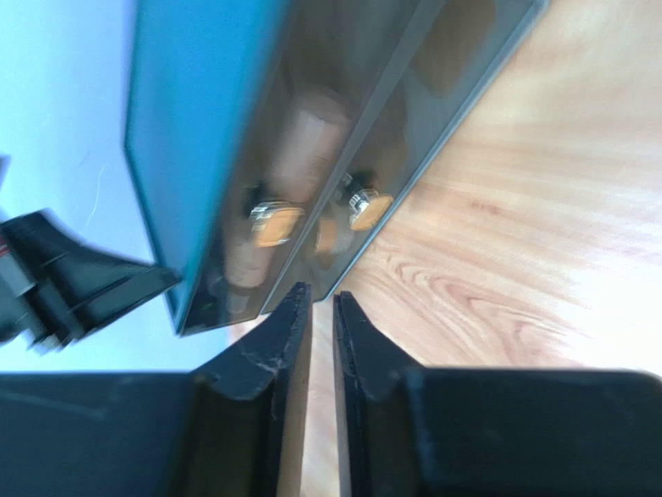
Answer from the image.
- distance from camera to the beige tube at pixel x=305, y=134: 25.3 cm
- nearest to cam (pixel x=129, y=205|the gold knobs at pixel x=274, y=223): The gold knobs at pixel x=274, y=223
- distance camera to pixel x=316, y=333: 51.2 cm
